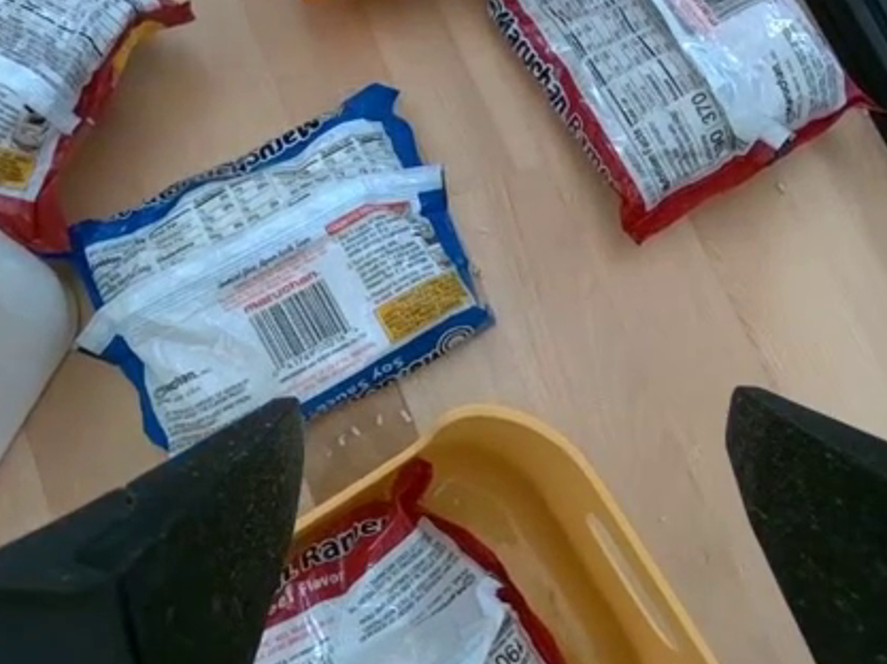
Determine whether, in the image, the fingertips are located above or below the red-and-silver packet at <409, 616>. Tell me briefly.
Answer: In the image, the fingertips are above the red-and-silver packet at <409, 616>.
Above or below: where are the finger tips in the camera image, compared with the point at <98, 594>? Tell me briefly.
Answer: The finger tips appear above the point at <98, 594> in the camera image.
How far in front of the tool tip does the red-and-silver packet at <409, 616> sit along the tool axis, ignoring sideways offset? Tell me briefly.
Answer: 2.9 inches forward.
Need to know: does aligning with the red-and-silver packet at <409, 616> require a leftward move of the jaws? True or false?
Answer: True
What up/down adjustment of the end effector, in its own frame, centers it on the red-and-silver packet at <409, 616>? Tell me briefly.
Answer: Roughly 4.3 inches down.
